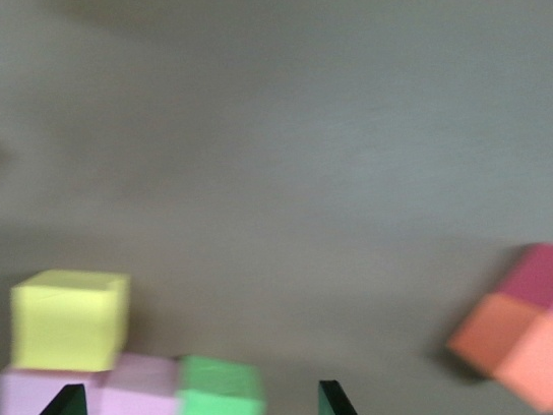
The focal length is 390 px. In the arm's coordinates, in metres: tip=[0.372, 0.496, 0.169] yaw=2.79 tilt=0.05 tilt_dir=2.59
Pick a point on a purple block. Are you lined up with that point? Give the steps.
Purple block: at (138, 410)
Where the gripper would land: (205, 288)
Offset right in the image: about -0.049 m
Offset up in the image: about -0.072 m
Image right, in the arm's axes = (cos(yaw), sin(yaw)) = (cos(2.79), sin(2.79)) = (-0.939, 0.344)
Image up, in the arm's axes = (-sin(yaw), cos(yaw)) = (-0.344, -0.939)
Move = offset right * image right + offset up * image up = -0.049 * (-0.939, 0.344) + (-0.072) * (-0.344, -0.939) = (0.071, 0.051) m
Goal = tip + move = (0.372, 0.496) + (0.071, 0.051) = (0.443, 0.547) m
Length of the move = sqrt(0.071^2 + 0.051^2) = 0.087 m
Lined up (within 0.02 m)? 0.087 >= 0.02, so no
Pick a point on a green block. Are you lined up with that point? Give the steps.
Green block: at (220, 394)
Where the gripper would land: (205, 288)
Offset right in the image: about 0.009 m
Offset up in the image: about -0.066 m
Image right, in the arm's axes = (cos(yaw), sin(yaw)) = (cos(2.79), sin(2.79)) = (-0.939, 0.344)
Image up, in the arm's axes = (-sin(yaw), cos(yaw)) = (-0.344, -0.939)
Move = offset right * image right + offset up * image up = 0.009 * (-0.939, 0.344) + (-0.066) * (-0.344, -0.939) = (0.014, 0.065) m
Goal = tip + move = (0.372, 0.496) + (0.014, 0.065) = (0.386, 0.561) m
Length of the move = sqrt(0.014^2 + 0.065^2) = 0.066 m
Lined up (within 0.02 m)? 0.066 >= 0.02, so no
